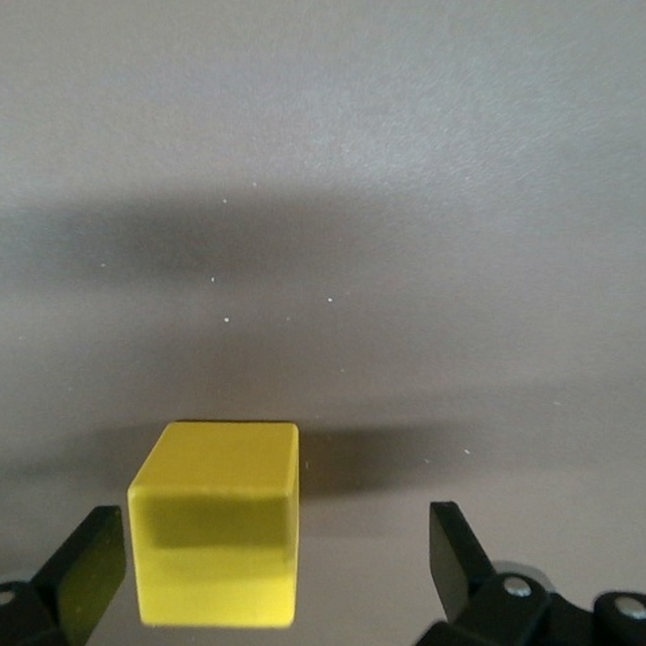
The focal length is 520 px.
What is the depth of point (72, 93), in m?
0.178
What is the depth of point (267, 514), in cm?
16.6
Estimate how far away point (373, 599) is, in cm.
22.6
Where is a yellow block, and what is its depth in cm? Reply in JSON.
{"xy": [214, 494], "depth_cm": 16.6}
